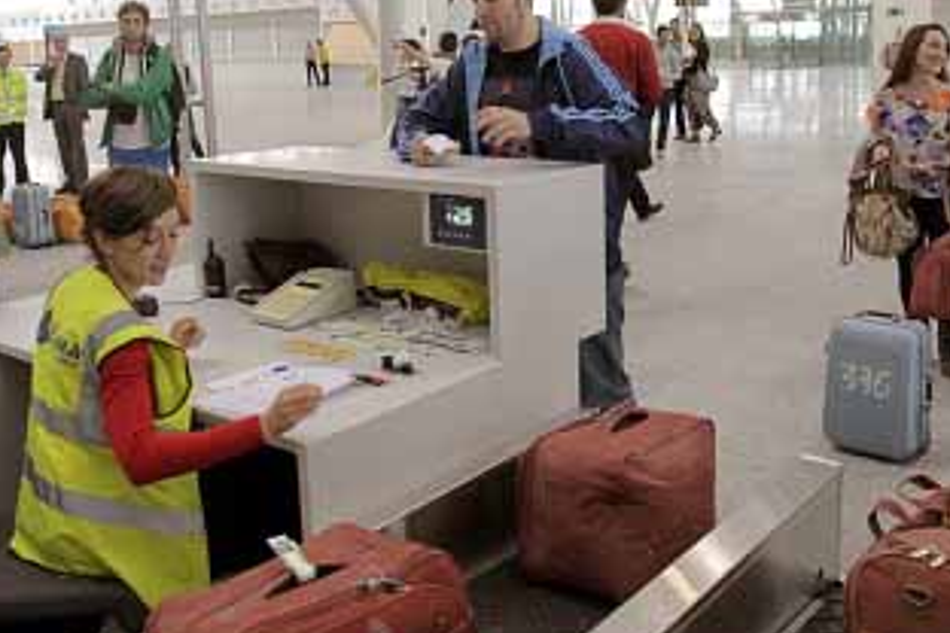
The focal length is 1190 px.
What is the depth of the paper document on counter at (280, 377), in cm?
245.9
